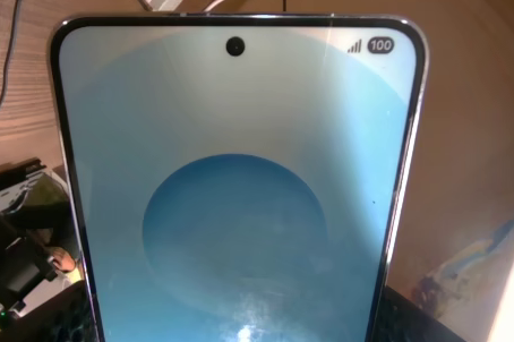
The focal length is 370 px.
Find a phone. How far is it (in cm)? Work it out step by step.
Location: (238, 117)
Opposite edges: (71, 194), (402, 194)
Apparent span = 402 - 71 = 331 px
True span ≈ 7.2 cm
Depth = focal length × true span / apparent span = 370 × 7.2 / 331 = 8.0 cm
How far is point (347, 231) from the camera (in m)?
0.08
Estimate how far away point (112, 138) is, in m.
0.08
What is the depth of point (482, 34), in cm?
75.1
